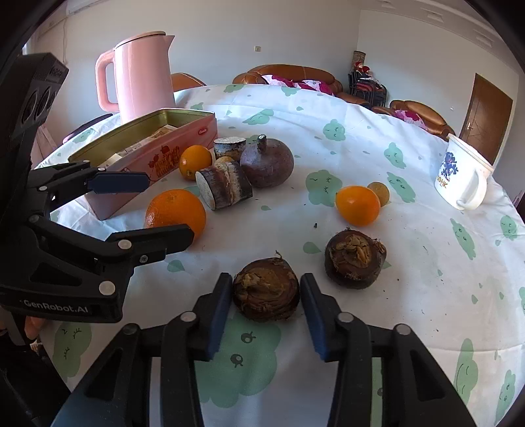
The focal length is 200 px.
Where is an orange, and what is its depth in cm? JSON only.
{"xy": [358, 205], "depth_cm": 15.3}
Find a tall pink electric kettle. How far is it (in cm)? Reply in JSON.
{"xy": [144, 98], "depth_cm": 30.0}
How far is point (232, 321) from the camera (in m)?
0.11
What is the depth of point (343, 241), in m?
0.13
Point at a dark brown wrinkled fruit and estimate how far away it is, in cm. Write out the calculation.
Location: (266, 285)
Opposite edges: (233, 293), (298, 286)
Size in pixels = √((298 − 233)² + (293 − 286)²) = 65 px
Real size ≈ 3.5 cm
Depth = focal length × real size ÷ size in pixels = 200 × 3.5 ÷ 65 = 10.8 cm
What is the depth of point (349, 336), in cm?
6.1
